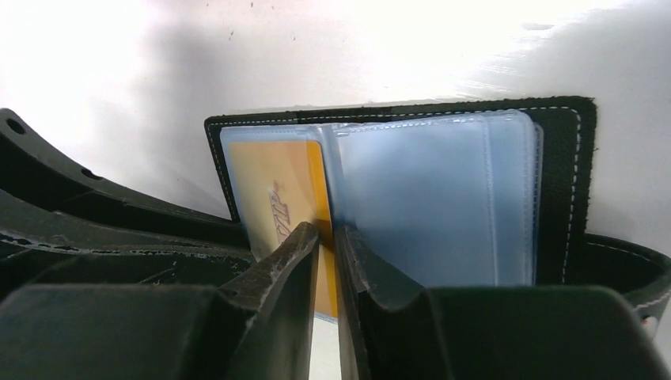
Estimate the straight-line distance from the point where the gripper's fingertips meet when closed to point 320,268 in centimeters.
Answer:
2.2

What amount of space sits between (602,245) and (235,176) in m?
0.149

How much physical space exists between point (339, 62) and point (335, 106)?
0.66 inches

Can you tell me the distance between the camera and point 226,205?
197mm

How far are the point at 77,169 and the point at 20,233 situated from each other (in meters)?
0.049

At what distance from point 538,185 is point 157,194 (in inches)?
8.96

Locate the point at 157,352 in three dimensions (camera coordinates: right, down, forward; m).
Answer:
(-0.015, 0.014, 0.030)

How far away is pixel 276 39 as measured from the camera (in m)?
0.143

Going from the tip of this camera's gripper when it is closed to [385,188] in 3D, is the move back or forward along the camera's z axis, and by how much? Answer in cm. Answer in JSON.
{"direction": "back", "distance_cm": 2.0}

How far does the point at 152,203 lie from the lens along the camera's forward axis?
0.161 m

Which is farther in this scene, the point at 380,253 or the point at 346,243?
the point at 380,253

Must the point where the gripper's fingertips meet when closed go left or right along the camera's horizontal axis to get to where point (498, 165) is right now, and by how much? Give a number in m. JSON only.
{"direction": "right", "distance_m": 0.055}

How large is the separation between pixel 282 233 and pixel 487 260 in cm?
9.3

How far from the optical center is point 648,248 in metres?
0.096

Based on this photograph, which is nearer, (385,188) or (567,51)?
(567,51)

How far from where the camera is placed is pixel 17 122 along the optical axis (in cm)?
14.3

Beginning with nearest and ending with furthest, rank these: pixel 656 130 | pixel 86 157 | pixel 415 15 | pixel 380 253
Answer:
1. pixel 656 130
2. pixel 415 15
3. pixel 380 253
4. pixel 86 157

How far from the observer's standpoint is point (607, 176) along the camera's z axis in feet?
0.316

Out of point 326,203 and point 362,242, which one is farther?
point 326,203

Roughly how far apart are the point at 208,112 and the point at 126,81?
0.255 ft

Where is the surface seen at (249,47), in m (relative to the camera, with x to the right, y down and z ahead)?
(-0.037, -0.063, 0.152)

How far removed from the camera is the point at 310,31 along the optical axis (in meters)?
0.133

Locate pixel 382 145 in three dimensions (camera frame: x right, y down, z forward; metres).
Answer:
(0.018, -0.016, 0.126)

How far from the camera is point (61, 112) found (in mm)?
279

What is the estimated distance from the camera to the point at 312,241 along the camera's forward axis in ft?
0.401

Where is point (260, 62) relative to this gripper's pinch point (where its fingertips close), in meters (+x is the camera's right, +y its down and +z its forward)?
(-0.030, -0.074, 0.002)

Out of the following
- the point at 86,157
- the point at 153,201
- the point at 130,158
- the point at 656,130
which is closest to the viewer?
the point at 656,130
